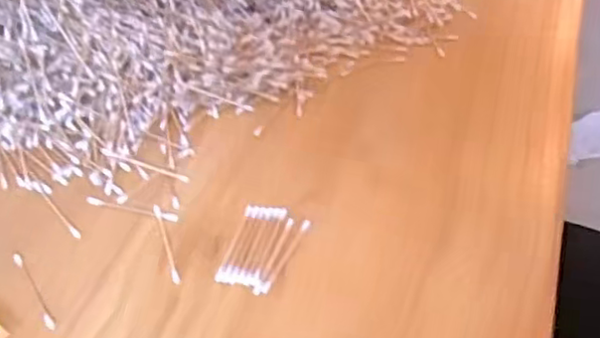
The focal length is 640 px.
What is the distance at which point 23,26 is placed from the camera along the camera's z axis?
53.3 centimetres

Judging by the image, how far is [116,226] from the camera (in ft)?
1.582

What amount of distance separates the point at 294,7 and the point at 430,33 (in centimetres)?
14.5

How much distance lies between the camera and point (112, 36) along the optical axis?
1.819 ft

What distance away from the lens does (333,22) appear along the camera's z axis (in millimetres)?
653

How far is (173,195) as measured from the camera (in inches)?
19.64

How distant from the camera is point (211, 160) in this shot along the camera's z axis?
1.733 feet

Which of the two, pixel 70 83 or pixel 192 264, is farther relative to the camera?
pixel 70 83

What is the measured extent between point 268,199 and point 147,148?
0.393 feet

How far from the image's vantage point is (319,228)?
1.568ft

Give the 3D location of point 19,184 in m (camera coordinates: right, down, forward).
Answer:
(-0.223, 0.012, 0.509)

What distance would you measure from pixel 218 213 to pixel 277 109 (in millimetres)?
129

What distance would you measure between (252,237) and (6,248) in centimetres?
17.9

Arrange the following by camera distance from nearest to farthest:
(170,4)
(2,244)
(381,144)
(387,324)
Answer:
(387,324) < (2,244) < (381,144) < (170,4)

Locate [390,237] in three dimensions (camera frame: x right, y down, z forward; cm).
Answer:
(6.7, 5.0, 47.2)

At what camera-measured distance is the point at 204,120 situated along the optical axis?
0.571 meters

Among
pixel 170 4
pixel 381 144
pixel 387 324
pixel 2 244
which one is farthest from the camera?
pixel 170 4

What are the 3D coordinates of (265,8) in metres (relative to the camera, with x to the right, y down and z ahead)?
(-0.034, -0.161, 0.645)

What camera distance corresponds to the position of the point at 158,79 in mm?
564

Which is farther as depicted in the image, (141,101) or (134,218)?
(141,101)

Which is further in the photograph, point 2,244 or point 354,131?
point 354,131

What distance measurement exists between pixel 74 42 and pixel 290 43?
0.644 feet

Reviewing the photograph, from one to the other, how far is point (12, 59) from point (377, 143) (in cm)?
32.1
